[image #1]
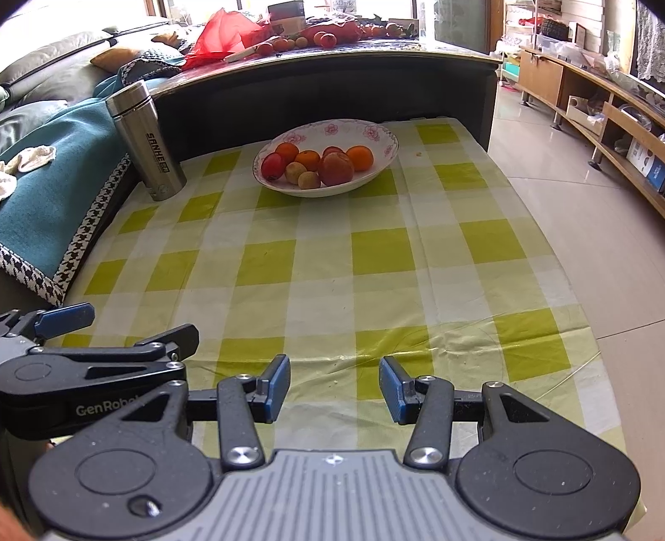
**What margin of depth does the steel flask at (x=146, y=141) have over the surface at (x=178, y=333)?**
about 19.3 centimeters

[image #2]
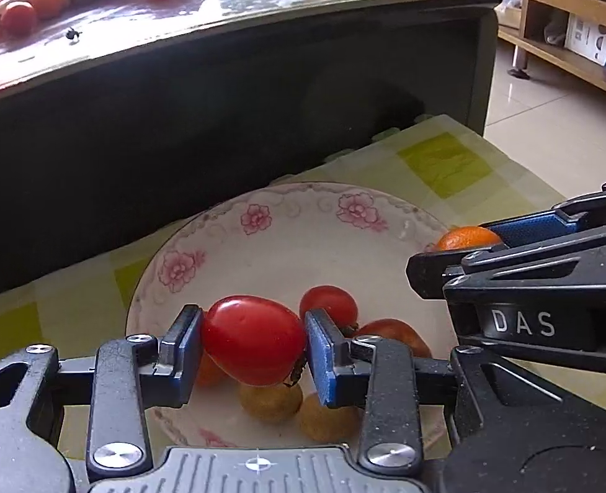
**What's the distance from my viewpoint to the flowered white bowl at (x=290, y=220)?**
about 28.4 centimeters

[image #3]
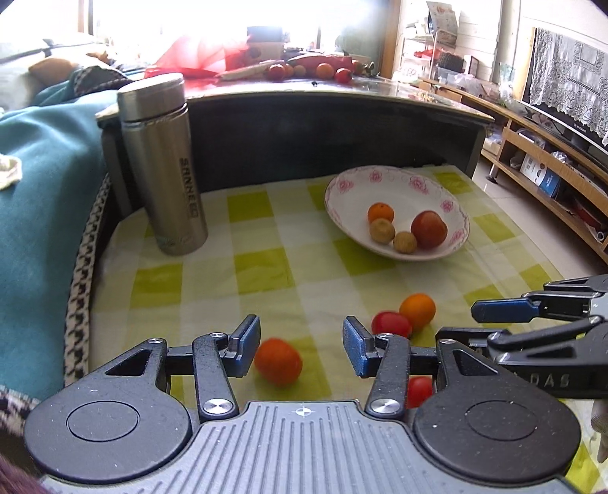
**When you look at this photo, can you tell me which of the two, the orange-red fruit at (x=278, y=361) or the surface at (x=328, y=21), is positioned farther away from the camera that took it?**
the surface at (x=328, y=21)

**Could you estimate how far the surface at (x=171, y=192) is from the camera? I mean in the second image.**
about 29.4 centimeters

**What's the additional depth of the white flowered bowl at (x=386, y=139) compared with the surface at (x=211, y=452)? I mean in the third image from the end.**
about 19.2 centimeters

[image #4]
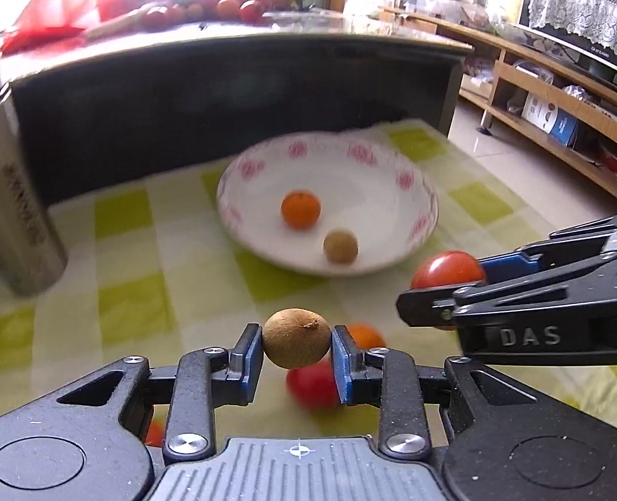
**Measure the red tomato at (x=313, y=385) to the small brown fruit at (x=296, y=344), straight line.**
about 6.4 centimeters

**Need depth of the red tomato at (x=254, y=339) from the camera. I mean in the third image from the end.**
about 13.5 centimeters

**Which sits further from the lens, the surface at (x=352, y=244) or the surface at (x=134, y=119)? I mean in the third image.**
the surface at (x=352, y=244)

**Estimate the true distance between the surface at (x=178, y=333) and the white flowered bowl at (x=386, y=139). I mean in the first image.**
about 33.6 centimeters

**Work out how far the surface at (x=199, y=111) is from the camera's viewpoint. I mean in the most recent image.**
about 32.8 centimeters

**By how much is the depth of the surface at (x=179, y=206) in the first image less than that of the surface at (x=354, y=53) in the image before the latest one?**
186.7 centimeters

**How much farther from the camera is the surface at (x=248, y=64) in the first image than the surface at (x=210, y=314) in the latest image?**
14.2 centimeters

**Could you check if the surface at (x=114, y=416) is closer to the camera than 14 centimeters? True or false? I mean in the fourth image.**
true

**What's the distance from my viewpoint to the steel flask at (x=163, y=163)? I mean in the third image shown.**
about 22.3 centimeters

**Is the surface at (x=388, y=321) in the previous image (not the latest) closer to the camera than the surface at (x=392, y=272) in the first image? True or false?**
true

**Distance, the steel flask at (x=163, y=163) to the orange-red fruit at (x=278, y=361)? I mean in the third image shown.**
about 19.3 centimeters

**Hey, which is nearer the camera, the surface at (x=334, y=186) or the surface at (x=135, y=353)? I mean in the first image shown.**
the surface at (x=135, y=353)

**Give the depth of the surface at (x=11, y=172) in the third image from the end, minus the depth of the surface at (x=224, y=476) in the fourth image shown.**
17.3 centimeters

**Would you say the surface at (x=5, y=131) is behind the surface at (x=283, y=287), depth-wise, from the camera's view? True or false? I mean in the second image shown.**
false

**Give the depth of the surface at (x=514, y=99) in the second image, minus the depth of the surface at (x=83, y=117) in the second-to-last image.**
85.3 centimeters

